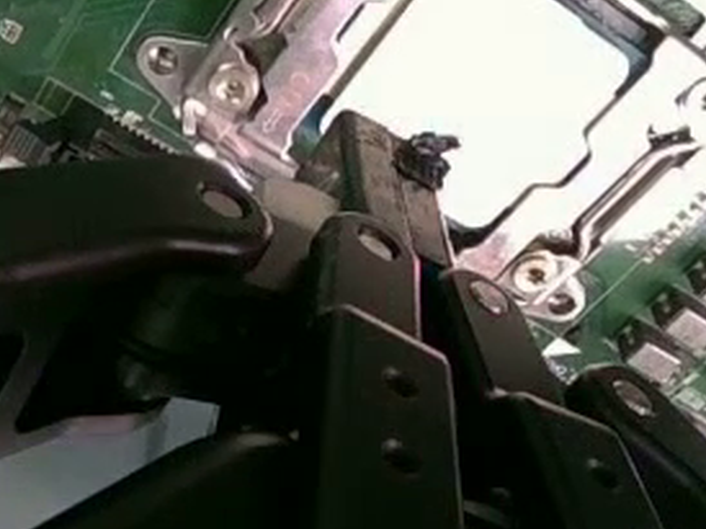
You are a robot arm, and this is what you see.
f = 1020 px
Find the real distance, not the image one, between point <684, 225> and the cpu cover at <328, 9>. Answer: about 3 in
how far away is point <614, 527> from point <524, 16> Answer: about 4 in
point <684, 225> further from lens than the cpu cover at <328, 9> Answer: yes
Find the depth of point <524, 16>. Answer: about 7 in
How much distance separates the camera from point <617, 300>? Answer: about 8 in
